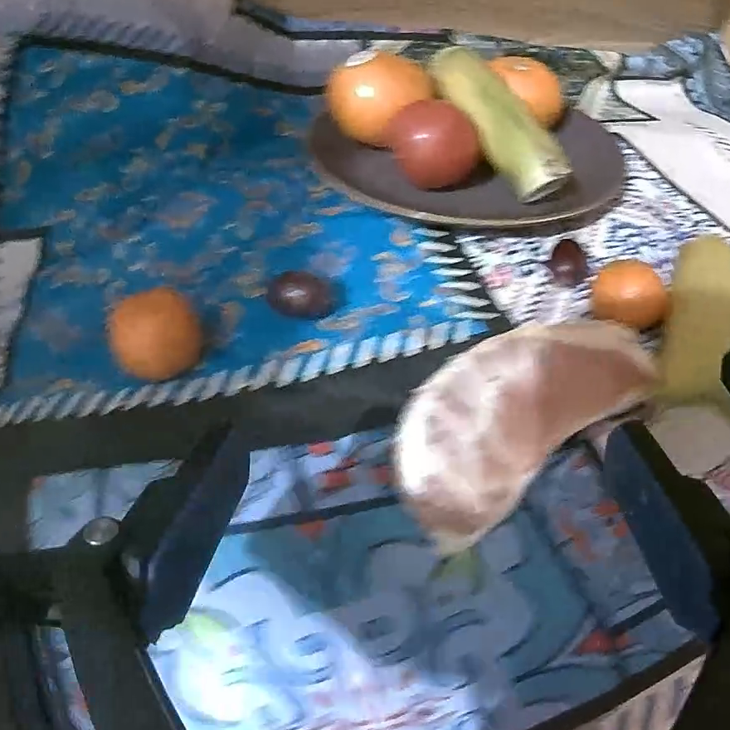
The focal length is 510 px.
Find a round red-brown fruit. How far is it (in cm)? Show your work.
Pixel: (434, 138)
Endpoints: (397, 162), (472, 124)
Size in pixels = √((472 − 397)² + (162 − 124)²) = 84 px
Real size ≈ 4.5 cm
Distance = focal length × real size ÷ size in pixels = 510 × 4.5 ÷ 84 = 27.3 cm
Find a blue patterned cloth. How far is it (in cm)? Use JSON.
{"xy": [153, 172], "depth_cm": 27.8}
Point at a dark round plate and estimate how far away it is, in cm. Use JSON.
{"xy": [360, 172], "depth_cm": 28.3}
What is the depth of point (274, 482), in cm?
14.9
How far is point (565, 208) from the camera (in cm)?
26.1
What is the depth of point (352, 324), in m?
0.213
